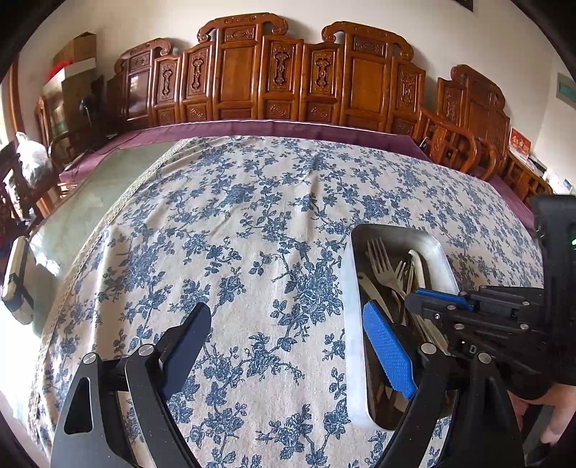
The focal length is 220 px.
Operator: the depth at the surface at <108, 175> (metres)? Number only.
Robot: 0.428
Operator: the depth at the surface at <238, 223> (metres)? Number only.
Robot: 0.308
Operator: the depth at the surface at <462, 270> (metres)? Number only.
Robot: 0.265
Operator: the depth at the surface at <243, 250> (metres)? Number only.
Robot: 0.275
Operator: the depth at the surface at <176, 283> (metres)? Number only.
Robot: 0.235
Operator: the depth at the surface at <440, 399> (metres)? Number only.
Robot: 0.044
